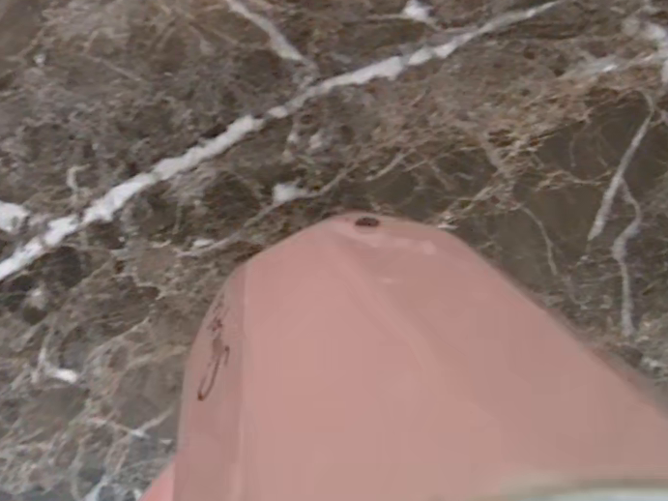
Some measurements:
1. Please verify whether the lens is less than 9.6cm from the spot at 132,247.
No
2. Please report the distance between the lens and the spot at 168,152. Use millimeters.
209mm
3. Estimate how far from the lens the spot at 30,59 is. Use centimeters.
19.4cm
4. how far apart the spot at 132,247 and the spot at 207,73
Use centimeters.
6.0cm
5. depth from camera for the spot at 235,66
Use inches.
8.3in
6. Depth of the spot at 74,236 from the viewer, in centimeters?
20.4cm
